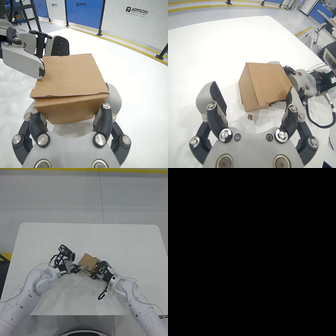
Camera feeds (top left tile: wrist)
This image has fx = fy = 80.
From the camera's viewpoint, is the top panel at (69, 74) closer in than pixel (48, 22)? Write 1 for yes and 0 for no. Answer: 1
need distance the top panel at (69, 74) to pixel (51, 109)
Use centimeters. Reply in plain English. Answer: As the crow flies, the top panel at (69, 74) to pixel (51, 109) is 4.7 cm.
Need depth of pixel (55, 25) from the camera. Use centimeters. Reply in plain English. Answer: Looking through the camera, pixel (55, 25) is about 260.5 cm away.
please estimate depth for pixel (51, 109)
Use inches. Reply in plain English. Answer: The camera is separated from pixel (51, 109) by 3.2 in.
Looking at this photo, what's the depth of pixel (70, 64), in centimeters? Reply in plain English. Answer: From where the picture was taken, pixel (70, 64) is about 11.2 cm away.
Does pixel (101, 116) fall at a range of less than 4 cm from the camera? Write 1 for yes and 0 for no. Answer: 0
